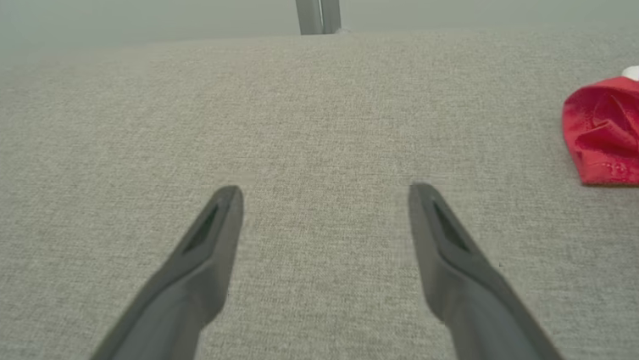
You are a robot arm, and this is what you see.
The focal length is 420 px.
1. From the camera, how far is pixel <49, 290> in cm?
19.7cm.
2. Which one is less deep in the scene, pixel <139, 64> or pixel <163, 182>?
Pixel <163, 182>.
3. If you measured from the camera, would pixel <638, 322> or pixel <56, 87> be closer?
Pixel <638, 322>.
4. How far is pixel <108, 129> from where the picture was taken in cm?
29.0cm.
5. Measure pixel <49, 290> to pixel <163, 182>, straight line. I need it in cm.
7.9cm.
